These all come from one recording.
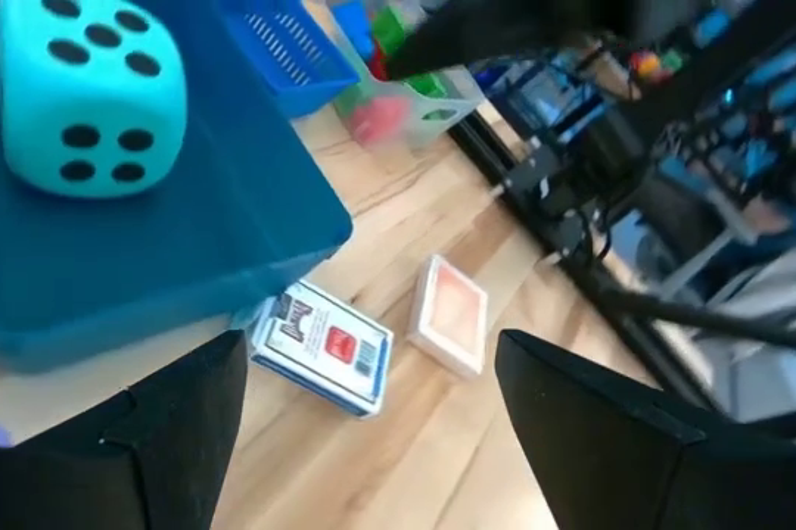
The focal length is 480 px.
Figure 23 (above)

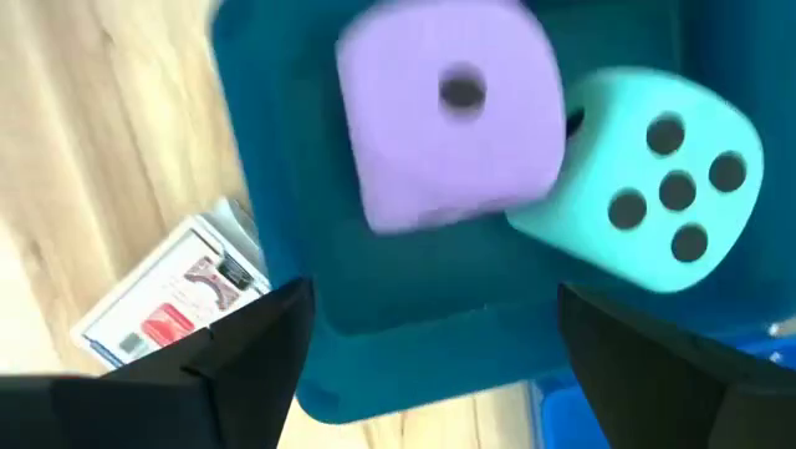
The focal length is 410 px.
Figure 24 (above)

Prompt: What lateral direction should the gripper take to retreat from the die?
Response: Left.

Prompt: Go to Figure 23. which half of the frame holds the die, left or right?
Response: Left.

